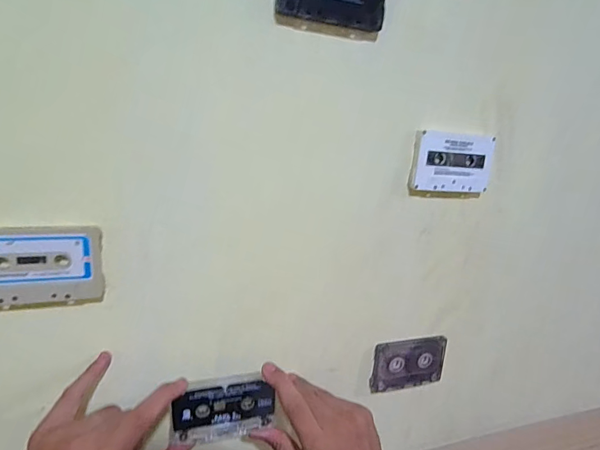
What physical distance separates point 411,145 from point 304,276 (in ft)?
0.598

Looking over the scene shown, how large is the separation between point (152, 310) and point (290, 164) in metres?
0.197

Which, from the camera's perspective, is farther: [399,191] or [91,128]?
[399,191]

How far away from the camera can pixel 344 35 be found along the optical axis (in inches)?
14.69

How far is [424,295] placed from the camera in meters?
0.496

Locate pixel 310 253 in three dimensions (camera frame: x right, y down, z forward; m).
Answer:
(0.012, 0.031, 0.434)

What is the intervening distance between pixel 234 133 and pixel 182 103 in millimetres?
51

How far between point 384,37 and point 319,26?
0.067 metres

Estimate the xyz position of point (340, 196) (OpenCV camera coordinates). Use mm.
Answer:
(43, -31, 425)

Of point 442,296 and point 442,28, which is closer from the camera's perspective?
point 442,28

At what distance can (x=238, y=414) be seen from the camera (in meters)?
0.394

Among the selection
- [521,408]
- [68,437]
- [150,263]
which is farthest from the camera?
[521,408]

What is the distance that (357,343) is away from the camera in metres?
0.480

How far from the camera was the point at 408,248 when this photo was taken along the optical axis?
0.466 m

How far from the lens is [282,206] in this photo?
0.411 meters

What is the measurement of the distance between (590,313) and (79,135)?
0.747 meters

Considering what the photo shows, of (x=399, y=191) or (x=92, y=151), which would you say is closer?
(x=92, y=151)

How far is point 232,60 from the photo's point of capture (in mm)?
350

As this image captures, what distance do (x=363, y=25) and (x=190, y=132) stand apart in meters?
0.187

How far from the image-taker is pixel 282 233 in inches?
16.50

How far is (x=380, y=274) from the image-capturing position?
18.25 inches

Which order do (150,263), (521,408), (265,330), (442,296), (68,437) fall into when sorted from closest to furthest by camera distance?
(68,437), (150,263), (265,330), (442,296), (521,408)

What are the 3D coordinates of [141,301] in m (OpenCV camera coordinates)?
(-0.152, 0.074, 0.390)
